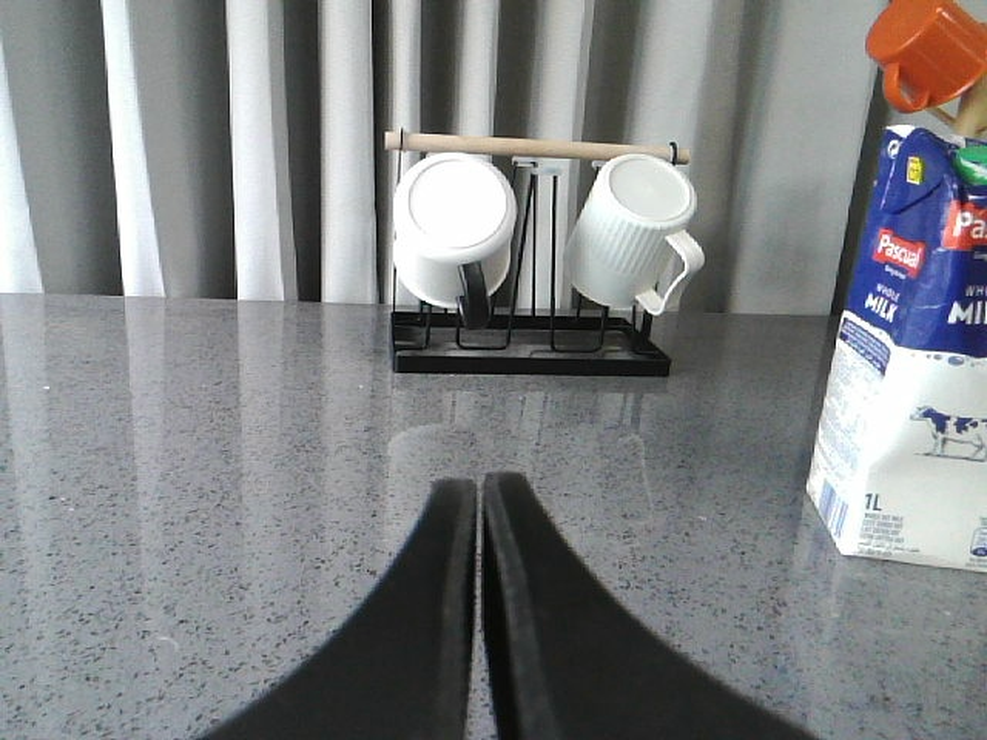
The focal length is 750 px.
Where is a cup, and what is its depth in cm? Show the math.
Pixel: (628, 235)
Edges: (610, 307), (673, 168)
Size in pixels = sqrt((673 - 610)**2 + (307 - 168)**2) = 153 px
Actual size ~ 11.7 cm
Depth = focal length * actual size / size in pixels = 750 * 11.7 / 153 = 57.4 cm
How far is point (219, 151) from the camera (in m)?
0.749
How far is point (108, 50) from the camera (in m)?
0.669
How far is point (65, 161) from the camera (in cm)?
71.5
